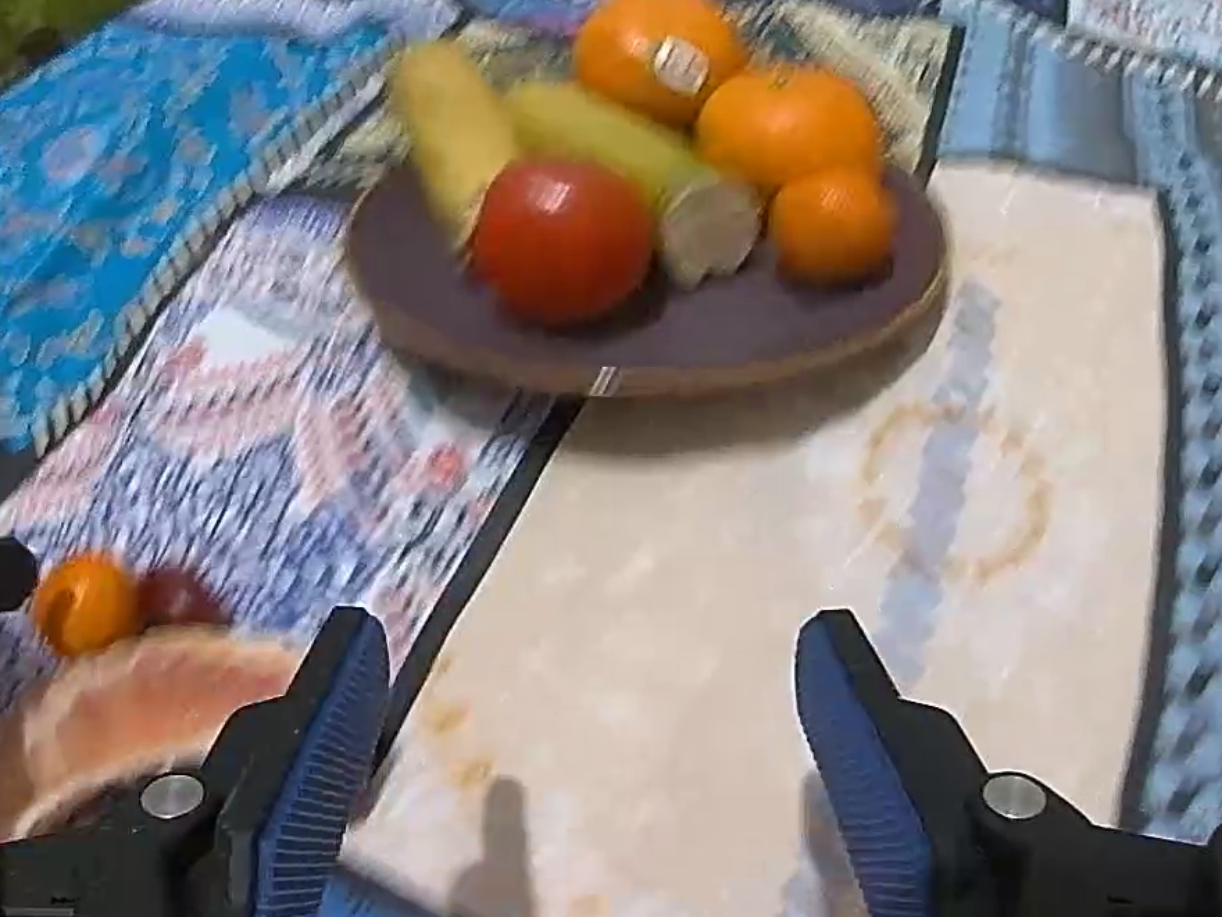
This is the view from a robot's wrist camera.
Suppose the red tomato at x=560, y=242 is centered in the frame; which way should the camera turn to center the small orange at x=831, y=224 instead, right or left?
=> right
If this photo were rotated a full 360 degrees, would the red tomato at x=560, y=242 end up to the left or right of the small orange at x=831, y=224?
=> left
